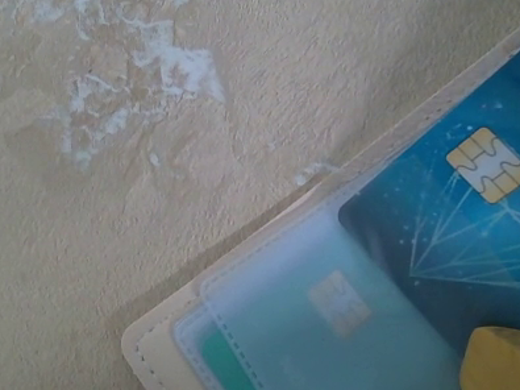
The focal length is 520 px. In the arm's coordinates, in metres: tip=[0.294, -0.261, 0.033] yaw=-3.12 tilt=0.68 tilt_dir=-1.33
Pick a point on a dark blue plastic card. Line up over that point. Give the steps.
Dark blue plastic card: at (495, 198)
Going straight down, the gripper lands at: (216, 345)
Gap right in the picture ≈ 0.052 m
Gap up in the picture ≈ 0.028 m
Picture right, in the arm's axes = (cos(yaw), sin(yaw)) = (cos(-3.12), sin(-3.12)) = (-1.000, -0.022)
Picture up, in the arm's axes = (-sin(yaw), cos(yaw)) = (0.022, -1.000)
Move = gap right · picture right + gap up · picture up = 0.052 · (-1.000, -0.022) + 0.028 · (0.022, -1.000) = (-0.051, -0.029) m
Goal = tip + move = (0.294, -0.261) + (-0.051, -0.029) = (0.243, -0.290) m
Distance to move = √((-0.051)² + (-0.029)²) = 0.059 m
Lined up before moving (within 0.02 m)? 0.059 ≥ 0.02, so no
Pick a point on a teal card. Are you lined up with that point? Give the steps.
Teal card: at (311, 369)
Going straight down, the gripper lands at: (216, 345)
Gap right in the picture ≈ 0.020 m
Gap up in the picture ≈ -0.004 m
Picture right, in the arm's axes = (cos(yaw), sin(yaw)) = (cos(-3.12), sin(-3.12)) = (-1.000, -0.022)
Picture up, in the arm's axes = (-sin(yaw), cos(yaw)) = (0.022, -1.000)
Move = gap right · picture right + gap up · picture up = 0.020 · (-1.000, -0.022) + (-0.004) · (0.022, -1.000) = (-0.020, 0.004) m
Goal = tip + move = (0.294, -0.261) + (-0.020, 0.004) = (0.274, -0.257) m
Distance to move = √((-0.020)² + 0.004²) = 0.02040 m
Lined up (within 0.02 m)? 0.02040 ≥ 0.02, so no
